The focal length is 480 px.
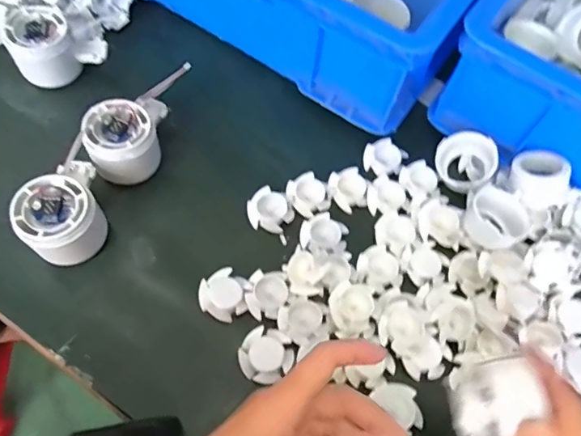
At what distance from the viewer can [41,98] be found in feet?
1.537

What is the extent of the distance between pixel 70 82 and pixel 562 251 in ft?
1.610

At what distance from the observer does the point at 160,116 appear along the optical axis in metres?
0.448

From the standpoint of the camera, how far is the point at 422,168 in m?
0.461

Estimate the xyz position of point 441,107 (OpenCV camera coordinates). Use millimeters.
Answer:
(149, -109, 473)

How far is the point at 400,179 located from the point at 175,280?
226 mm

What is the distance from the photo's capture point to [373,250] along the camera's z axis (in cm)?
41.8

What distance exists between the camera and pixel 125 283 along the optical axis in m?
0.390

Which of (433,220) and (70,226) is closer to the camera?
(70,226)

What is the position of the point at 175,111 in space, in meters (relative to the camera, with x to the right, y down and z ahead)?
(-0.112, -0.105, 0.476)

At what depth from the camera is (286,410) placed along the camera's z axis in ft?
0.798

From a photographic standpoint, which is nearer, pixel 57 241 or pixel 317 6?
pixel 57 241

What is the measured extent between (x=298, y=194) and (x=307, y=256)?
0.211 ft

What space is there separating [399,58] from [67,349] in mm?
349

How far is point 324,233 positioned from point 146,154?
0.544ft

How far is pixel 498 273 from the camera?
39.8 centimetres

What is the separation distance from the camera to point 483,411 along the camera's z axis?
255mm

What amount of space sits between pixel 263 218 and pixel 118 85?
8.07 inches

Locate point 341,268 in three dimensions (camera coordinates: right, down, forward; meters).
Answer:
(0.044, 0.044, 0.413)

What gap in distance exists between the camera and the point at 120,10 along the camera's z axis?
1.721 feet

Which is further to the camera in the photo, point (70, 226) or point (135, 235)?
point (135, 235)
